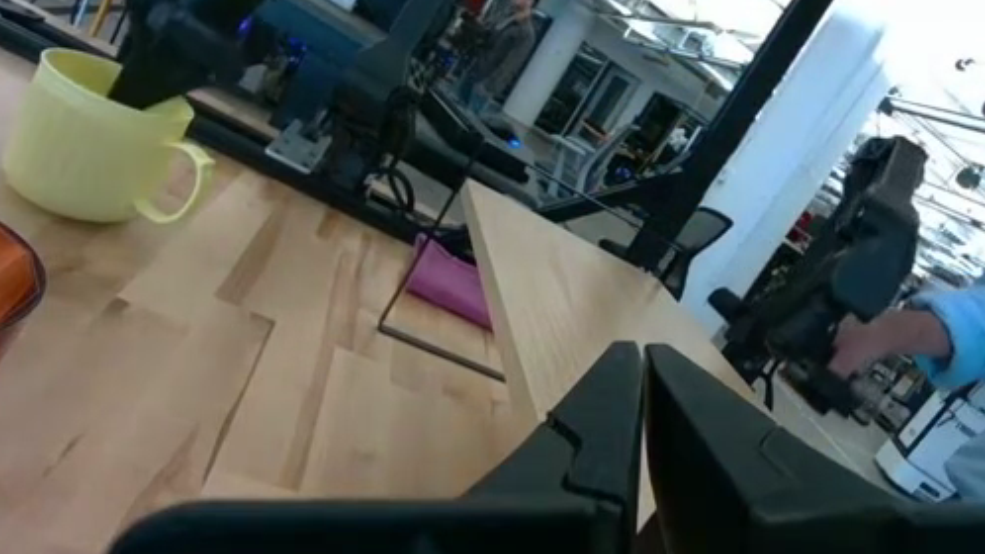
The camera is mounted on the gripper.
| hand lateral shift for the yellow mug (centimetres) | left: 32.1 |
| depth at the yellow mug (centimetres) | 39.6 |
